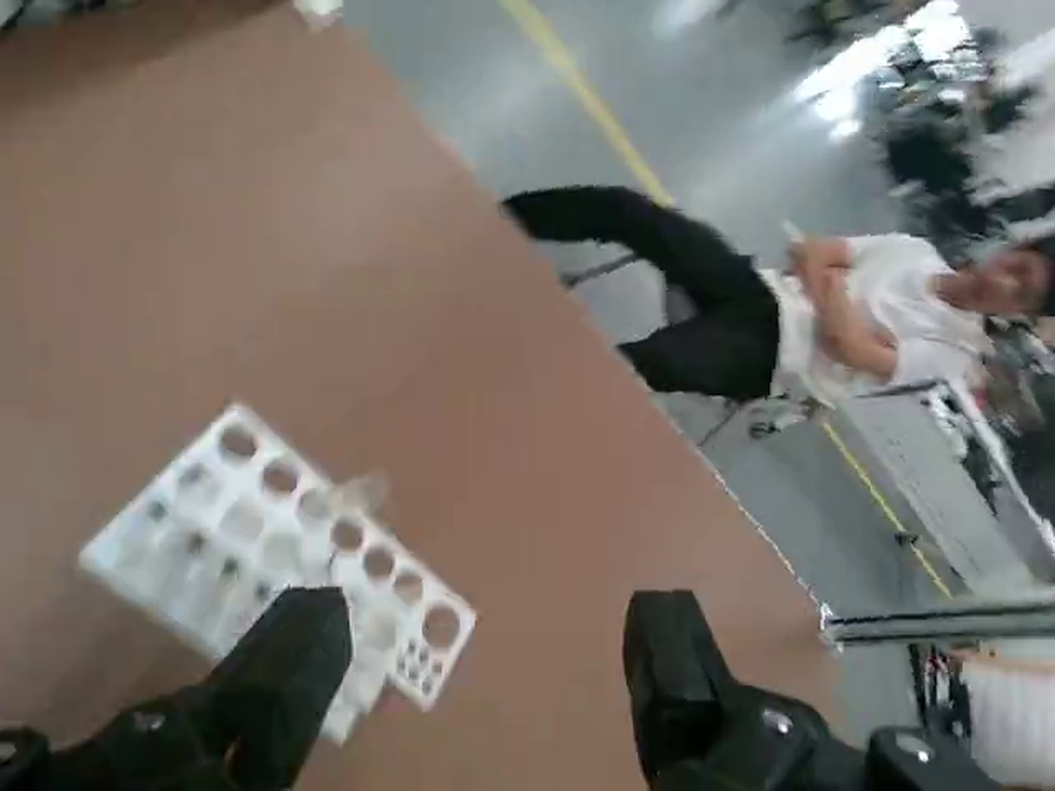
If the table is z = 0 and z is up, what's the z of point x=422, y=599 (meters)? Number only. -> 0.100
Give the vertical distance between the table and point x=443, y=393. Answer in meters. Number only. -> 0.000
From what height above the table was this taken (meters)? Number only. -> 0.479
